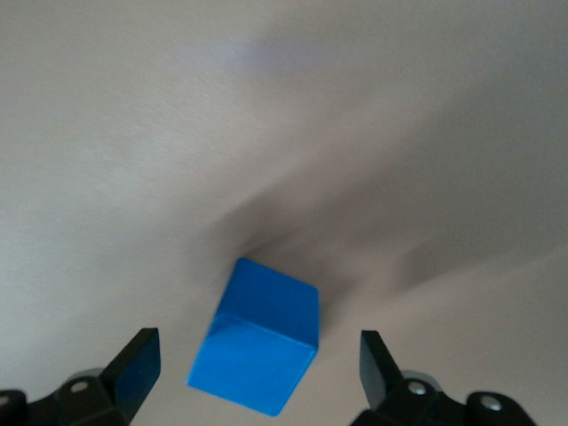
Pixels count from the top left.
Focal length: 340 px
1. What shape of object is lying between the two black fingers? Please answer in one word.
Cube
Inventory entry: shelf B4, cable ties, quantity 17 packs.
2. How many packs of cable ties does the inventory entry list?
17 packs
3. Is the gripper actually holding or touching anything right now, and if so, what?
Nothing, it seems
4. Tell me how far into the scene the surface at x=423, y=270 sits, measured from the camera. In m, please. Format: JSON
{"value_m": 0.187}
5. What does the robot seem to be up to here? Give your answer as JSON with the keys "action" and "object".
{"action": "pick up", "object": "blue cube"}
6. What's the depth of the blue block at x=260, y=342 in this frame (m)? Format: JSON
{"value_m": 0.149}
